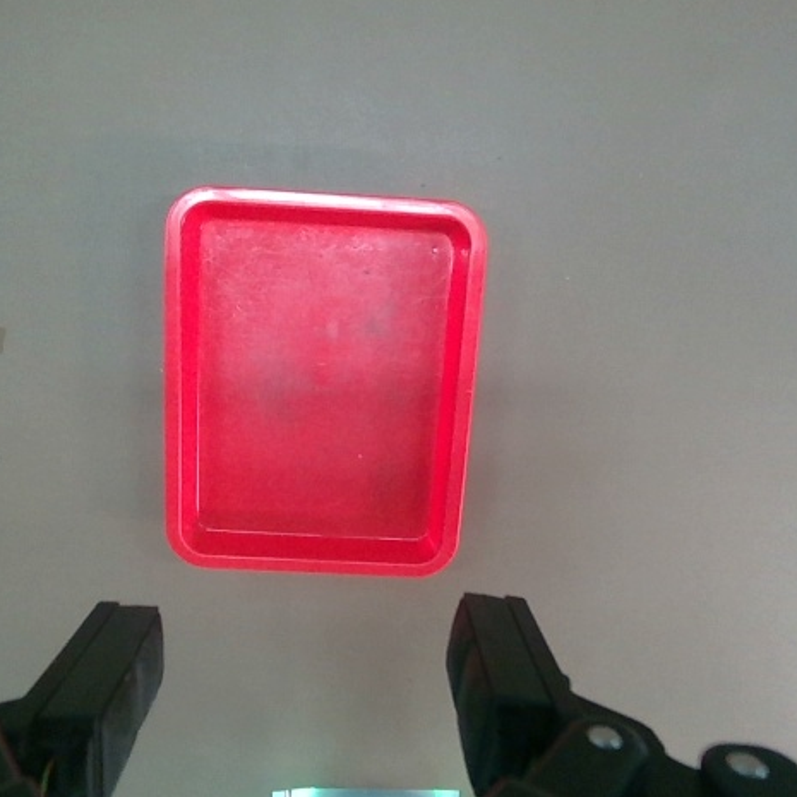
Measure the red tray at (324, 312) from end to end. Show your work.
True span ≈ 32.7 cm
Edges: (312, 570), (328, 195)
Apparent span = sqrt((328 - 312)^2 + (570 - 195)^2) = 375 px
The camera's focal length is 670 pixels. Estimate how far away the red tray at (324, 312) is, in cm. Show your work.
Distance = focal length * true span / apparent span = 670 * 32.7 / 375 = 58.4 cm
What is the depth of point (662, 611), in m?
0.651
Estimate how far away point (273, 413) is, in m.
0.600
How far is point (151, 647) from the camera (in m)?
0.189
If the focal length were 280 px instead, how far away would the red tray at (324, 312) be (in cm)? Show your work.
Distance = focal length * true span / apparent span = 280 * 32.7 / 375 = 24.4 cm
